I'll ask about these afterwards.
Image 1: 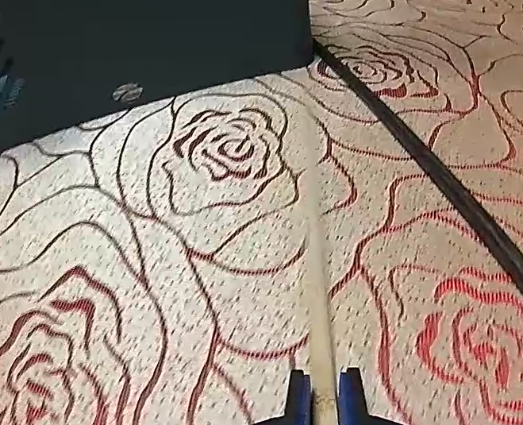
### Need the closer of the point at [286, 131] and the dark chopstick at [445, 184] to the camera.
dark chopstick at [445, 184]

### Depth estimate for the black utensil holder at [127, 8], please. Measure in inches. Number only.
8.7

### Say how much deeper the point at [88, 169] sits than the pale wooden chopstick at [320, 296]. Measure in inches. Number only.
2.9

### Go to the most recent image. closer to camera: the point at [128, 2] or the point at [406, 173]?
point at [406, 173]

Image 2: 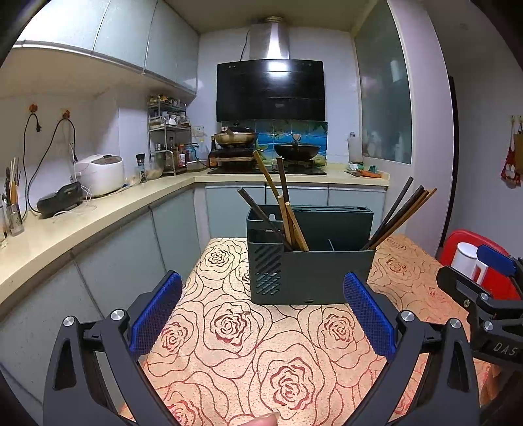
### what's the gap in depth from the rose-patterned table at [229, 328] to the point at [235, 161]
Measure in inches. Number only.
41.8

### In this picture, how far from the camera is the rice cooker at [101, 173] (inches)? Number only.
28.7

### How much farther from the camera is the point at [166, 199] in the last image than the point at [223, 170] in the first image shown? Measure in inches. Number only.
26.7

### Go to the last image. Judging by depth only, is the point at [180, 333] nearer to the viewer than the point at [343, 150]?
Yep.

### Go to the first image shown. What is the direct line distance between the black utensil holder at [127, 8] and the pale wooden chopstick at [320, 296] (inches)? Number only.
6.7

